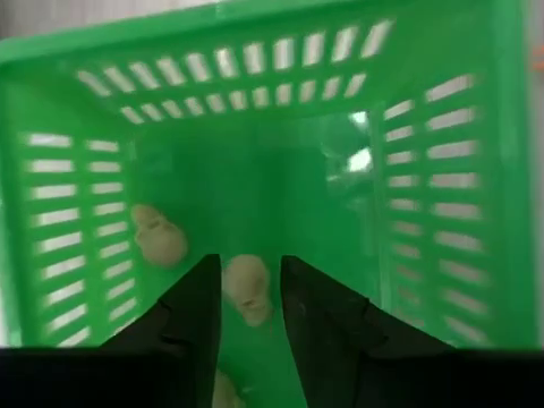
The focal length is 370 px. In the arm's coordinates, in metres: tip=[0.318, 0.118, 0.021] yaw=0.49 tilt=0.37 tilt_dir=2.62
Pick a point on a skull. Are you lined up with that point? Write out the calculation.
Skull: pixel (247, 288)
Going straight down, the gripper lands at: (258, 260)
Error right in the picture ≈ -0.002 m
Error up in the picture ≈ -0.009 m
Picture right, in the arm's axes = (cos(yaw), sin(yaw)) = (cos(0.49), sin(0.49)) = (0.882, 0.471)
Picture up, in the arm's axes = (-sin(yaw), cos(yaw)) = (-0.471, 0.882)
Move = error right × picture right + error up × picture up = -0.002 × (0.882, 0.471) + (-0.009) × (-0.471, 0.882) = (0.002, -0.009) m
Goal = tip + move = (0.318, 0.118) + (0.002, -0.009) = (0.320, 0.109) m
Distance to move = √(0.002² + (-0.009)²) = 0.009 m
Lined up (within 0.02 m)? 0.009 < 0.02, so yes
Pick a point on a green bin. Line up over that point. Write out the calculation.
Green bin: pixel (421, 215)
Going straight down, the gripper lands at: (258, 260)
Error right in the picture ≈ 0.047 m
Error up in the picture ≈ 0.017 m
Picture right, in the arm's axes = (cos(yaw), sin(yaw)) = (cos(0.49), sin(0.49)) = (0.882, 0.471)
Picture up, in the arm's axes = (-sin(yaw), cos(yaw)) = (-0.471, 0.882)
Move = error right × picture right + error up × picture up = 0.047 × (0.882, 0.471) + 0.017 × (-0.471, 0.882) = (0.033, 0.037) m
Goal = tip + move = (0.318, 0.118) + (0.033, 0.037) = (0.351, 0.155) m
Distance to move = √(0.033² + 0.037²) = 0.050 m
Lined up to begin with (within 0.02 m)? 0.050 ≥ 0.02, so no
